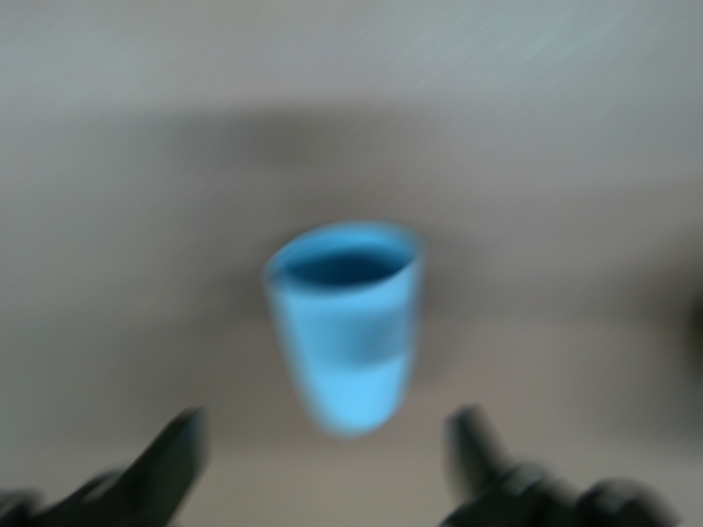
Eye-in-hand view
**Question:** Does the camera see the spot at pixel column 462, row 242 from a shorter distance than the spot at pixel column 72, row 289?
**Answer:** yes

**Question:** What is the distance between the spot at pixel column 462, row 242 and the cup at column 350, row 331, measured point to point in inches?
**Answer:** 4

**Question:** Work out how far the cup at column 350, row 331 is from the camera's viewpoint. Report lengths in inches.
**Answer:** 8

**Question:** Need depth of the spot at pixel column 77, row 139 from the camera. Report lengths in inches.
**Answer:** 10

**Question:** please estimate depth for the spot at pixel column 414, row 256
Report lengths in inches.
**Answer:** 9

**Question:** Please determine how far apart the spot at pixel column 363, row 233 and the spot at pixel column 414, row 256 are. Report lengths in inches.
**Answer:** 2

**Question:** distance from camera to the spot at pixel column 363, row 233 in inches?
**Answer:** 10

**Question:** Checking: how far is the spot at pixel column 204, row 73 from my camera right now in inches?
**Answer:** 9

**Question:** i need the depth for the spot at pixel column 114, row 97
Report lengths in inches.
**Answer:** 10

